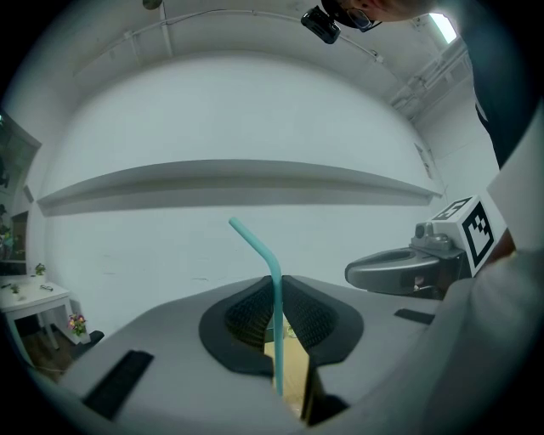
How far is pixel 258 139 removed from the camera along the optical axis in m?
0.543

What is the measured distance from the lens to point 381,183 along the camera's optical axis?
2.918 ft

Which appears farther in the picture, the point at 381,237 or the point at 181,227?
the point at 381,237

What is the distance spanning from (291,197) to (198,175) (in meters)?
0.500

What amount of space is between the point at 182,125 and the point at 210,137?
180 millimetres

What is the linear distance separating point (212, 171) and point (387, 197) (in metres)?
1.450

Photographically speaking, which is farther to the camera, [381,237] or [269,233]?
[381,237]

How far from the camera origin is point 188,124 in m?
0.472

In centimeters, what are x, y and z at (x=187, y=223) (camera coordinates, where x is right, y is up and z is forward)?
(-40.7, -3.7, 54.0)

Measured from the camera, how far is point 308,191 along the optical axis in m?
0.749

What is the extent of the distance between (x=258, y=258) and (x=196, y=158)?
1.706 ft

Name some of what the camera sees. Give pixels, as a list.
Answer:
- teal straw [276, 281]

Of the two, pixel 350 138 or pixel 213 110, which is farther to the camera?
pixel 350 138

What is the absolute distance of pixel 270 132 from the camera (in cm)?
56.8

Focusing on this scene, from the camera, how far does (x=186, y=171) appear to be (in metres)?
0.510

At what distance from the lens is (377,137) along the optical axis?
807mm

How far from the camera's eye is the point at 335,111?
2.419ft

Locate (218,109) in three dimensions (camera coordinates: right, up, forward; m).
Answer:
(-0.293, 0.565, 0.530)
